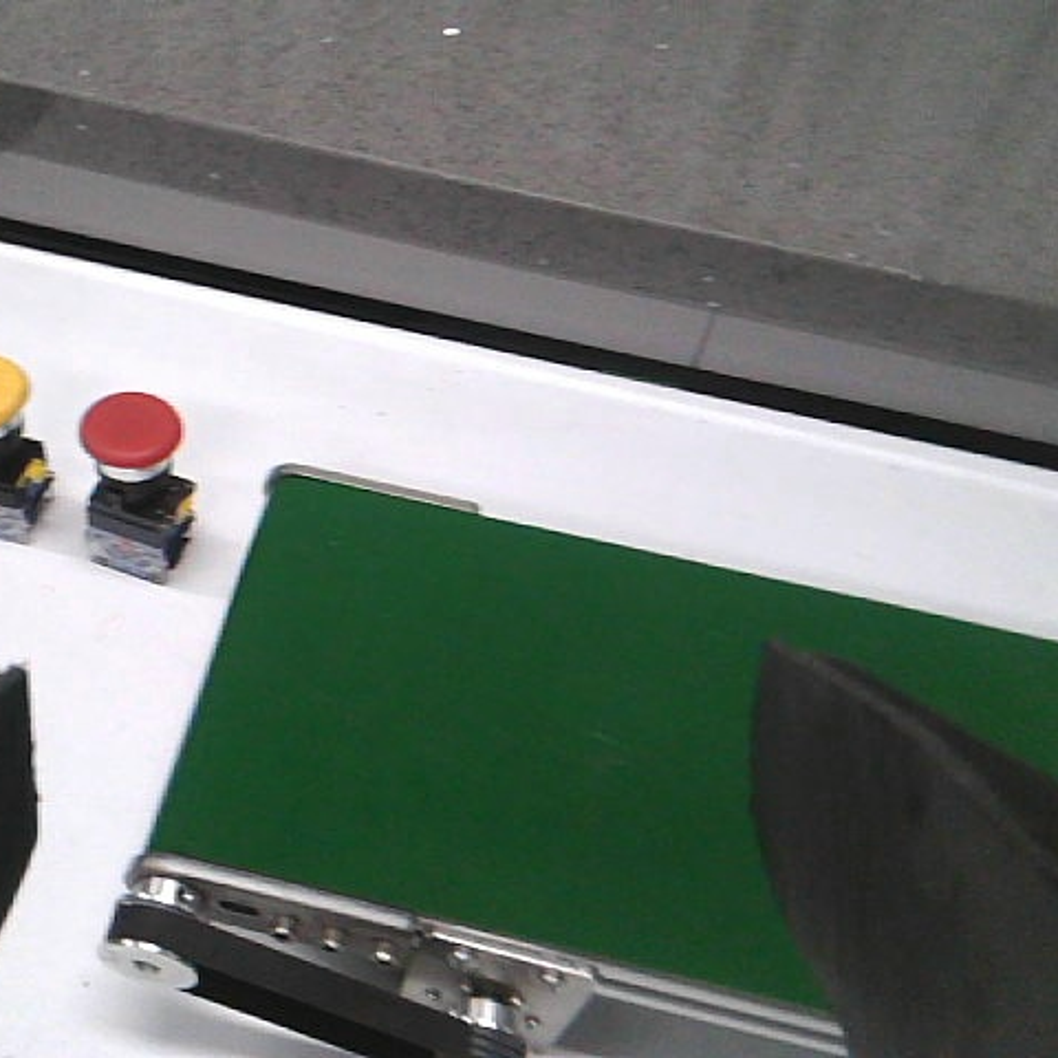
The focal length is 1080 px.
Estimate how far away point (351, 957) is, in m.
0.306
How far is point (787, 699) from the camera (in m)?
0.100
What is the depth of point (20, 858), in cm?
9.5
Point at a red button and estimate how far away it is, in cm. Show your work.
Pixel: (133, 430)
Edges: (80, 430), (181, 430)
Size in the image = 181 - 80 = 101 px
Actual size ≈ 3.7 cm
Depth = focal length · actual size / size in the image = 1080 · 3.7 / 101 = 39.6 cm
